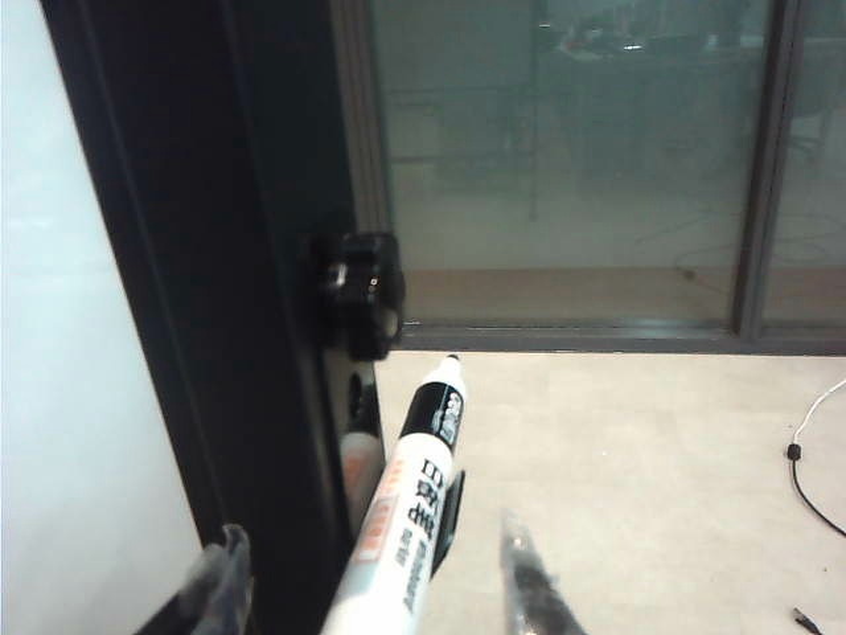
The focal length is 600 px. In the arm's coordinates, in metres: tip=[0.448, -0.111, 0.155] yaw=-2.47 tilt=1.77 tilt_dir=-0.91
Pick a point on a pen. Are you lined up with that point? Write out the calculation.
Pen: pixel (403, 531)
Spot straight below the gripper: (378, 597)
Offset right in the picture ≈ 0.004 m
Offset up in the picture ≈ 0.015 m
Picture right, in the arm's axes = (cos(yaw), sin(yaw)) = (cos(-2.47), sin(-2.47)) = (-0.783, -0.622)
Picture up, in the arm's axes = (-sin(yaw), cos(yaw)) = (0.622, -0.783)
Move = offset right × picture right + offset up × picture up = 0.004 × (-0.783, -0.622) + 0.015 × (0.622, -0.783) = (0.006, -0.014) m
New position = tip + move = (0.448, -0.111) + (0.006, -0.014) = (0.454, -0.125) m
Length of the move = √(0.006² + (-0.014)²) = 0.015 m
Lined up (within 0.02 m)? 0.015 < 0.02, so yes
